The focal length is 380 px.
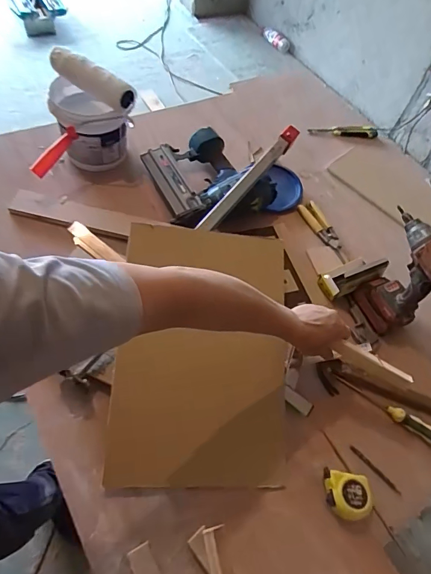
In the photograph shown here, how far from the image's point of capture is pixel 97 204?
2.806 ft

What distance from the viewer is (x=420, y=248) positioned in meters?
0.66

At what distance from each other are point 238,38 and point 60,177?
1.86 m

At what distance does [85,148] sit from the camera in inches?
33.39

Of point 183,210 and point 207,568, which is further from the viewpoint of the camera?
point 183,210

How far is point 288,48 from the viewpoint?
2386mm

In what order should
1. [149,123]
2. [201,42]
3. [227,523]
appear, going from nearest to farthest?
[227,523] < [149,123] < [201,42]

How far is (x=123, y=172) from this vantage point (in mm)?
910

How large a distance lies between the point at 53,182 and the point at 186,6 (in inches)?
84.58

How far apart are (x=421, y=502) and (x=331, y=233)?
57.4 centimetres

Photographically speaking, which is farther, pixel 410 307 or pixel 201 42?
pixel 201 42

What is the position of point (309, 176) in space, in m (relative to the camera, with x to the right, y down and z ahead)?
(0.258, -0.302, 1.032)

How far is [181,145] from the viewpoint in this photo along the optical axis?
3.770 ft

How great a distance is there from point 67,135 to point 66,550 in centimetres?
115.6

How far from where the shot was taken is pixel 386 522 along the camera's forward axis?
0.63m

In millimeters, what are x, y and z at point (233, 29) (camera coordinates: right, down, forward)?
(106, -1547, 2263)

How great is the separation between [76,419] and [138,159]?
608 millimetres

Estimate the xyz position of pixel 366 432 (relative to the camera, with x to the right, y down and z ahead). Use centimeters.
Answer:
(27.9, 26.9, 69.6)

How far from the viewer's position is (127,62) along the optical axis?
2.12 m

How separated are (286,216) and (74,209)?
498 millimetres

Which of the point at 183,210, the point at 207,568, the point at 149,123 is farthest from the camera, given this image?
the point at 149,123

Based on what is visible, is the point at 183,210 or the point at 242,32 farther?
the point at 242,32

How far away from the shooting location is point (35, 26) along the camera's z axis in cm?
184.5
